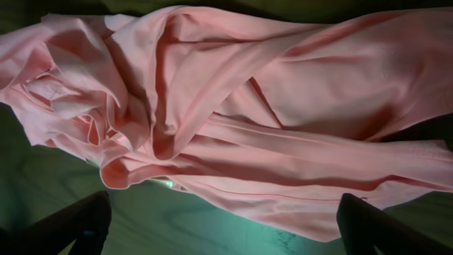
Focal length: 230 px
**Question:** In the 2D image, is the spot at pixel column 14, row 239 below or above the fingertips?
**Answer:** below

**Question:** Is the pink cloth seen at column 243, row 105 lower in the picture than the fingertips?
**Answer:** no

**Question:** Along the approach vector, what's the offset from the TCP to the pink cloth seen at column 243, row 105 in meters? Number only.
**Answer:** 0.119

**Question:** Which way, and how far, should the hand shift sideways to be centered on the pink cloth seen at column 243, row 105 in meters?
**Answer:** 0.016 right

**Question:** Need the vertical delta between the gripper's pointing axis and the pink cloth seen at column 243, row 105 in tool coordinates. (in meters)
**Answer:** 0.004 up

